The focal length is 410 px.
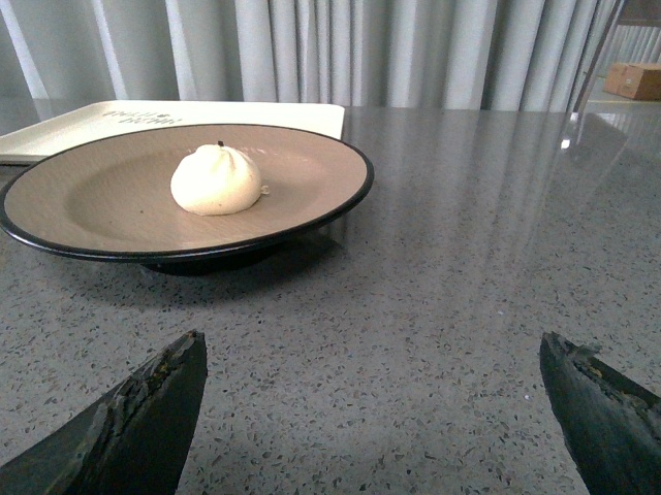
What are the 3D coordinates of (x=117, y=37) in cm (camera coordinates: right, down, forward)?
(-34.6, -34.9, 66.0)

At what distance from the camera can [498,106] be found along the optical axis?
68.1 cm

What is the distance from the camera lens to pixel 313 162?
319mm

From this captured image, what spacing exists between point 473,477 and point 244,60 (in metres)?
0.686

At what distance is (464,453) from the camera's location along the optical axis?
0.493 ft

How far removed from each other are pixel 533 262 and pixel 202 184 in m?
0.216

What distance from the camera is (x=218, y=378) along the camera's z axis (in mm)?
179

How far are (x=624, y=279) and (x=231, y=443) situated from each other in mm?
245

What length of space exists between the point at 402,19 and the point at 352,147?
1.423 feet

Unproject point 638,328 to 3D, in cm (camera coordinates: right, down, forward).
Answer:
(16.1, 4.0, 21.3)

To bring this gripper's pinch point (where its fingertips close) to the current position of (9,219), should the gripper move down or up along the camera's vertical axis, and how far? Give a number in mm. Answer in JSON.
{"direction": "up", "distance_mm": 39}

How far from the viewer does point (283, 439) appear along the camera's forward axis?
0.154 meters

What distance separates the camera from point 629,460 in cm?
7.4

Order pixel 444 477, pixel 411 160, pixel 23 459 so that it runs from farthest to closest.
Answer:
1. pixel 411 160
2. pixel 444 477
3. pixel 23 459

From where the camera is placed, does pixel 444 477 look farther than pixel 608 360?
No

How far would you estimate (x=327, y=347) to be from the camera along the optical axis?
19.7cm

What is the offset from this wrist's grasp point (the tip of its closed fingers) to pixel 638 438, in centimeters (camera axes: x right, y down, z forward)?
(4.6, 1.0, -2.9)

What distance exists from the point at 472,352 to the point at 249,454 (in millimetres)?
111

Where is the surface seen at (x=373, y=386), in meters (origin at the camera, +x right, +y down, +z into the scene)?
(0.018, 0.058, 0.177)

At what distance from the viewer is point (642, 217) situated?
331 millimetres

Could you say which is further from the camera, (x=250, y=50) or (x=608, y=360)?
(x=250, y=50)

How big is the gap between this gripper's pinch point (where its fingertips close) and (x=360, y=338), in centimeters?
10.4

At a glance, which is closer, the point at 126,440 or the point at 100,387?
the point at 126,440

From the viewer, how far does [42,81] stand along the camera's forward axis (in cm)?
70.6

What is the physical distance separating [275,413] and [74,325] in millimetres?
120

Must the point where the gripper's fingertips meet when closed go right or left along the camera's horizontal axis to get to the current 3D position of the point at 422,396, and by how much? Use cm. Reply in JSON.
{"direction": "right", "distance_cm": 3.1}

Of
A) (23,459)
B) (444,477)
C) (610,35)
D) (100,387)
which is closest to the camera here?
(23,459)
